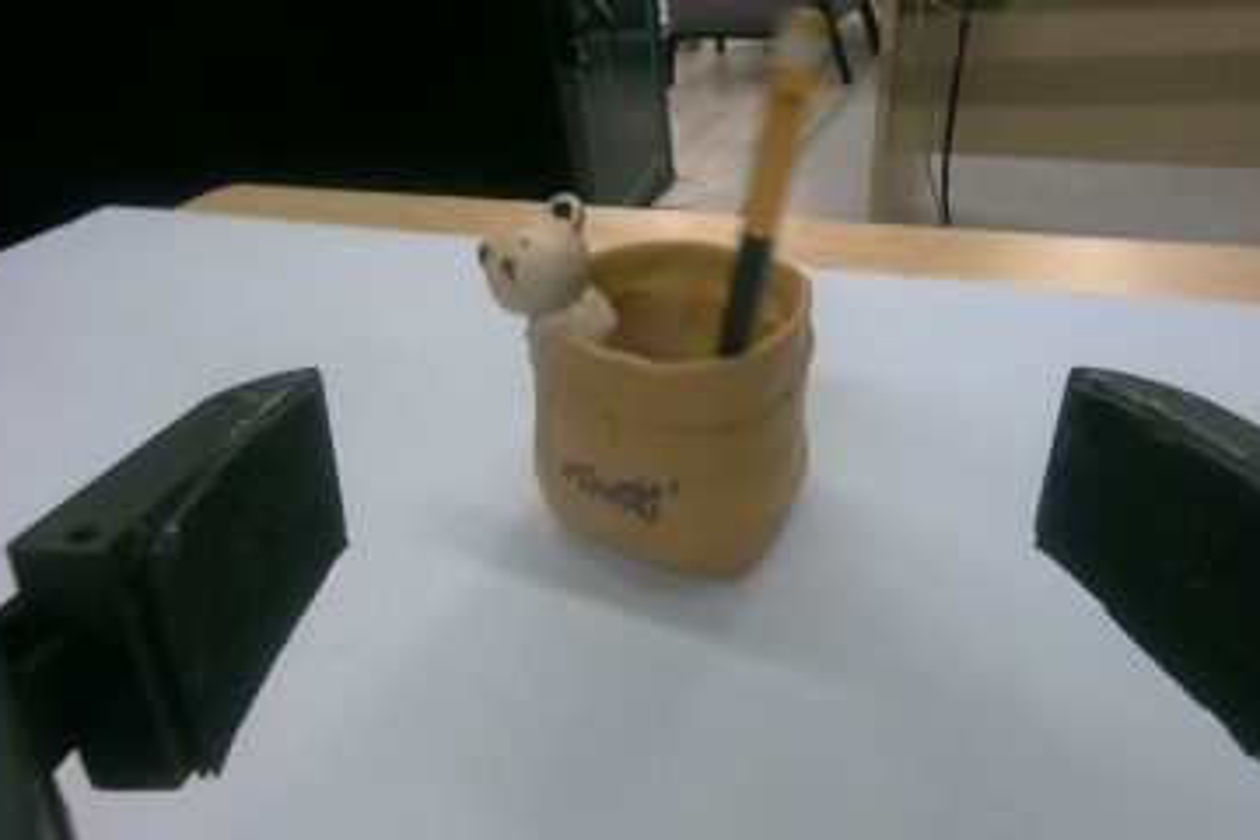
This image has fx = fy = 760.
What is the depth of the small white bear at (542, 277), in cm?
19.6
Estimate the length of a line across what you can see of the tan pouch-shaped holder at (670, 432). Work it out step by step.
Real span ≈ 9.9 cm
Opposite edges: (672, 243), (672, 568)
Span in the image = 568 − 243 = 325 px
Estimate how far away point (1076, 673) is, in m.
0.186
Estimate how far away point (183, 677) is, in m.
0.064
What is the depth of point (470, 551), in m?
0.247
